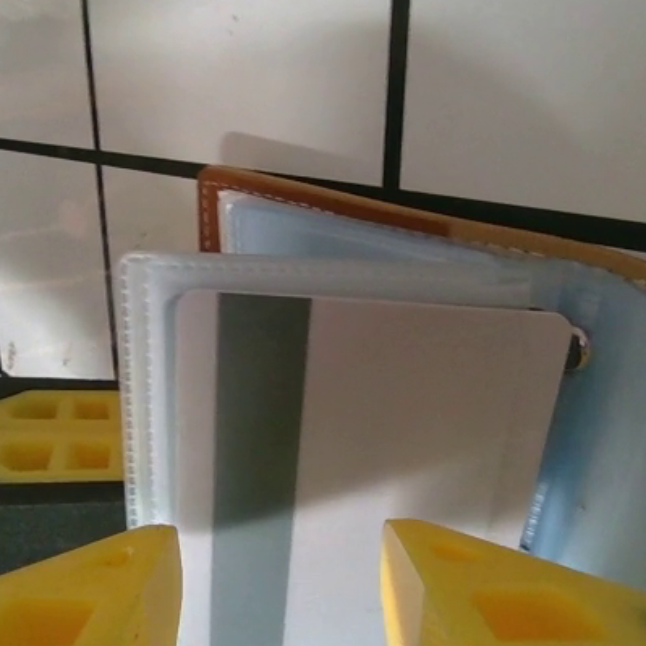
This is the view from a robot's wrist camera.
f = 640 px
[request] Operator question: is the pale credit card at <399, 408> on the right of the gripper? Return JSON.
[reply] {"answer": true}
